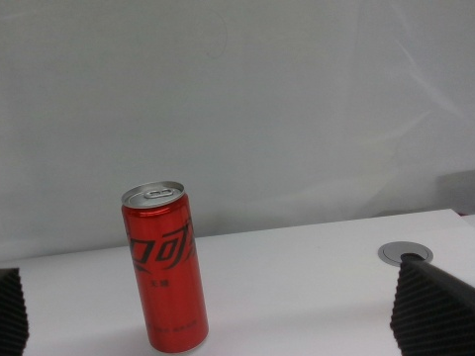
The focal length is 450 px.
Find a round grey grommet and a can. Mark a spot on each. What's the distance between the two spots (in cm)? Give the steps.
Round grey grommet: pixel (401, 253), depth ≈ 50.0 cm
Can: pixel (165, 267), depth ≈ 36.0 cm
Difference in the image plane ≈ 25.5 cm
Depth difference = 50.0 − 36.0 = 14.0 cm
Distance = √(difference in the image plane² + depth difference²) = √(25.5² + 14.0²) = 29.1 cm
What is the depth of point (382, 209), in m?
0.64
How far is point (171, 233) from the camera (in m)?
0.35
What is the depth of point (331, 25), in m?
0.55
